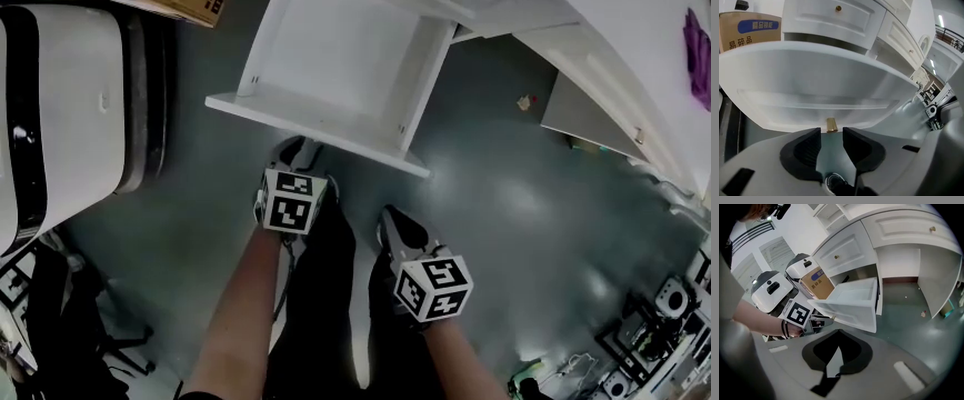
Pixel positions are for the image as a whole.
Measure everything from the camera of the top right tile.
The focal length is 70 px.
Would you say pixel (851, 39) lies more than 10 centimetres from where the camera is?
Answer: yes
i need the depth for pixel (854, 44)
Answer: approx. 27.4 centimetres
pixel (862, 48) vs pixel (868, 39), which is further away
Answer: pixel (862, 48)
Camera-to-pixel (873, 41) range?
Answer: approx. 25.0 centimetres
I need the actual distance from pixel (854, 44) to pixel (862, 48), not the on-screen one.
Answer: approx. 4.2 centimetres
What is the direct line distance between pixel (873, 41) and pixel (851, 39)?
Answer: approx. 10.3 centimetres
